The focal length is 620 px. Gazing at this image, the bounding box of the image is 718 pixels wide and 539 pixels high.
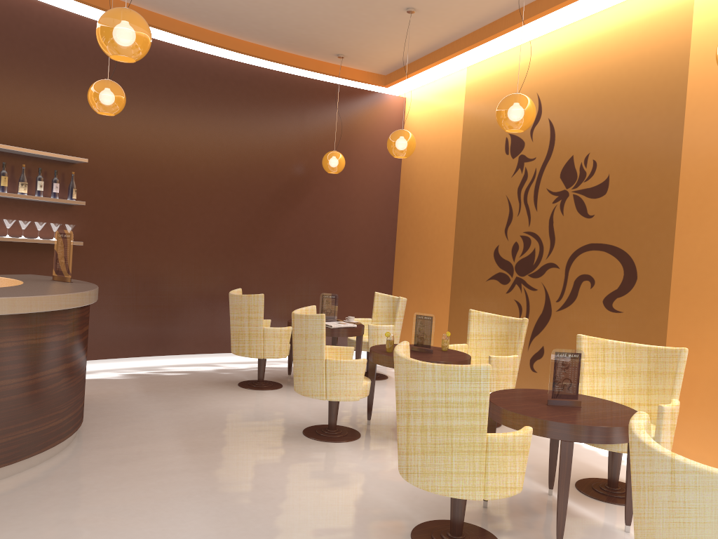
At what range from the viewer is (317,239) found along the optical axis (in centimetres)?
854

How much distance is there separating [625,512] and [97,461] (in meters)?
3.31

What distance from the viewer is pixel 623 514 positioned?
3.84 metres

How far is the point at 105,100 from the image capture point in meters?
5.04

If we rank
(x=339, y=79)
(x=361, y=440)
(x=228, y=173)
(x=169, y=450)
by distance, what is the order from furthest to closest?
(x=339, y=79) → (x=228, y=173) → (x=361, y=440) → (x=169, y=450)

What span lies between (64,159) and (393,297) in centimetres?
404

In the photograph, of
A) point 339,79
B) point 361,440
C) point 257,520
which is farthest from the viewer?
point 339,79

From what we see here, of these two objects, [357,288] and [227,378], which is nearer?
[227,378]

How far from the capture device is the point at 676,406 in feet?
13.0

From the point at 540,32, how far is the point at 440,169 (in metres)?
2.20

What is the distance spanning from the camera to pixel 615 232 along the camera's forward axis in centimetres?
545

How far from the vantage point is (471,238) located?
24.2ft

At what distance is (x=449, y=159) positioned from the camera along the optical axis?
26.0 ft

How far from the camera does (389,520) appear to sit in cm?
351

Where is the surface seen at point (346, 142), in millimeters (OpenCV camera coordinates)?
(-171, -1773, 8663)

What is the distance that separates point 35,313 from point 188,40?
4676 mm

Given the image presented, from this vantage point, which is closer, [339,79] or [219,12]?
[219,12]

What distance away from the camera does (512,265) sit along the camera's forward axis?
668 centimetres

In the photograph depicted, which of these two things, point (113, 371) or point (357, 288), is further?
point (357, 288)

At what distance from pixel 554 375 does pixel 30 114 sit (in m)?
5.61

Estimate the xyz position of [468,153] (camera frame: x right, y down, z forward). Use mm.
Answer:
(1329, -1406, 7533)

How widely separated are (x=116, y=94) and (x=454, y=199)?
4188 mm

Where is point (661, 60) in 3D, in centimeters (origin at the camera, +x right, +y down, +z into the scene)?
(249, -172, 511)
